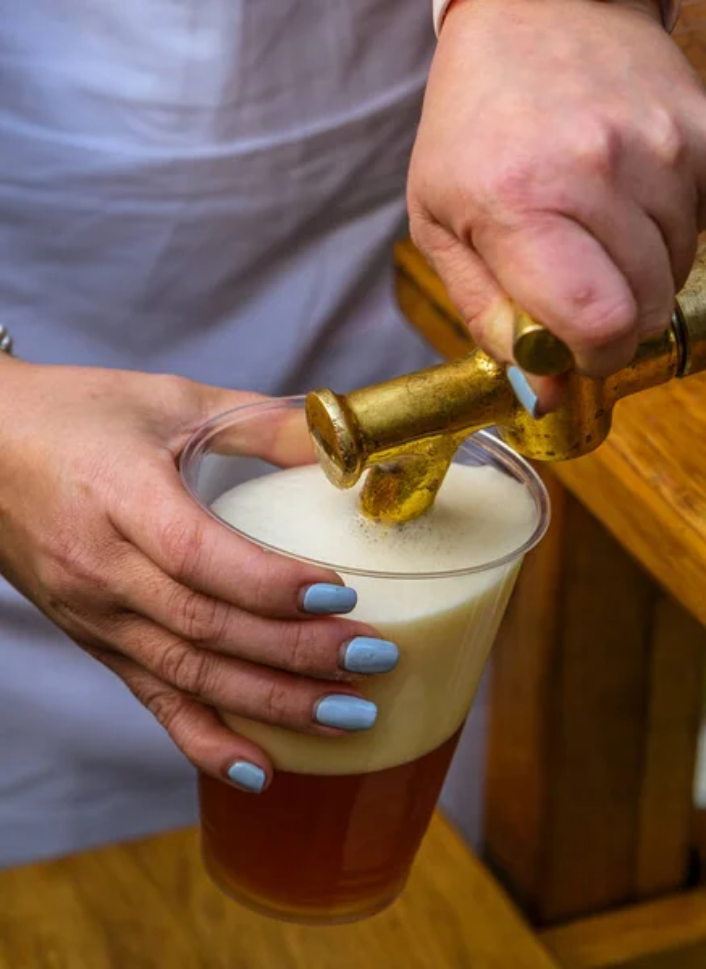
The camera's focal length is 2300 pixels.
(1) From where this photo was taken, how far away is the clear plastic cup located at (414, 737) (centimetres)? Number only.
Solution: 56.5
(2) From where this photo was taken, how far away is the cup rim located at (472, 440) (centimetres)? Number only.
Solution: 58.8
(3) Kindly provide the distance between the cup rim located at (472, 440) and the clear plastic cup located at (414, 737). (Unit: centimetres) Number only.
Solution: 7.9
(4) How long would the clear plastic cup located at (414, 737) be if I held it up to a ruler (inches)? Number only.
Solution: 5.2
